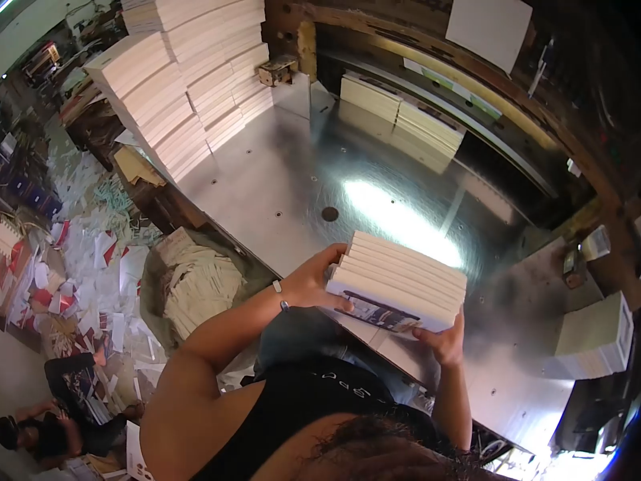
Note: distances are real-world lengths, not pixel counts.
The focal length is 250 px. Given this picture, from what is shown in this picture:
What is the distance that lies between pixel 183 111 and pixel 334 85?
0.508m

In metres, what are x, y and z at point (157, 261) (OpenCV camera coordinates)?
(-0.600, 0.079, 0.774)

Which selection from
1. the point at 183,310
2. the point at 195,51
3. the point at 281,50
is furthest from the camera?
the point at 183,310

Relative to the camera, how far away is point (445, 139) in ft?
2.028

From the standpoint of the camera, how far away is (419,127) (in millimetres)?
650

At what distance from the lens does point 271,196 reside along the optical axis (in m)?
0.923

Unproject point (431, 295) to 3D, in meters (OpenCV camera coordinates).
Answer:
(0.174, 0.083, 0.350)

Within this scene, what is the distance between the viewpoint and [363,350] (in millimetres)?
555

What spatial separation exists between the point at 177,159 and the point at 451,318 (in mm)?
682

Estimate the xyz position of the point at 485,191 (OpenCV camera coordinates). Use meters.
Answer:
(0.572, -0.165, 0.704)

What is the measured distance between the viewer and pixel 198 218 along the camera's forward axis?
902mm

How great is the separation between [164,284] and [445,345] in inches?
36.59

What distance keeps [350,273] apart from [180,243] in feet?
2.543

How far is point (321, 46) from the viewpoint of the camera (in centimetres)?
63.1

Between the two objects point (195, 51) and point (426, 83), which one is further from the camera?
point (426, 83)

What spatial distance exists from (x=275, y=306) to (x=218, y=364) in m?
0.146

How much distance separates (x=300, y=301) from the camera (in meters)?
0.421

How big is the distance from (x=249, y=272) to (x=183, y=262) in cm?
32.4

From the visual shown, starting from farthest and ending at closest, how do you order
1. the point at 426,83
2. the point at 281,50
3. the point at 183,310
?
the point at 183,310 → the point at 281,50 → the point at 426,83

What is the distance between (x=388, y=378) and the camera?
51.0 centimetres

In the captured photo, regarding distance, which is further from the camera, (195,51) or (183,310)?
(183,310)

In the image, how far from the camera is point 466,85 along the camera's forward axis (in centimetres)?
40.5
